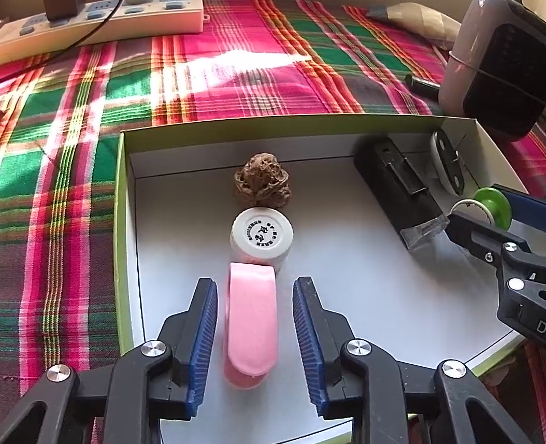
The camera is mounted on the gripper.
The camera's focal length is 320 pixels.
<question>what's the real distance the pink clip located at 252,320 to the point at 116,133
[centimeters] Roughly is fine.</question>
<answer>I'd say 15 centimeters.</answer>
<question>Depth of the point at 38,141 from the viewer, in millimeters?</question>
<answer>It's about 168 millimeters away.</answer>
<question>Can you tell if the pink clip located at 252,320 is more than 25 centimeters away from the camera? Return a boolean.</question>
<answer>false</answer>
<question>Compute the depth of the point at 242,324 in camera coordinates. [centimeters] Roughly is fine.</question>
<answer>Maybe 11 centimeters.</answer>
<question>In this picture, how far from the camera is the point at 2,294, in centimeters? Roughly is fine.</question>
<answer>Estimated at 11 centimeters.</answer>
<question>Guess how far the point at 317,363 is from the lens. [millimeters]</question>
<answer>Roughly 78 millimeters from the viewpoint.</answer>
